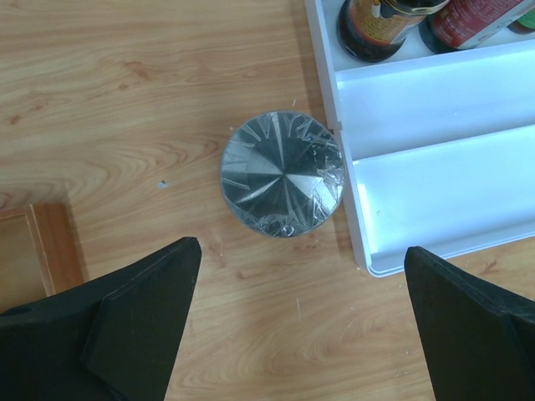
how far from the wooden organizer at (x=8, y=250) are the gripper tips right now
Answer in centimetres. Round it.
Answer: 30 cm
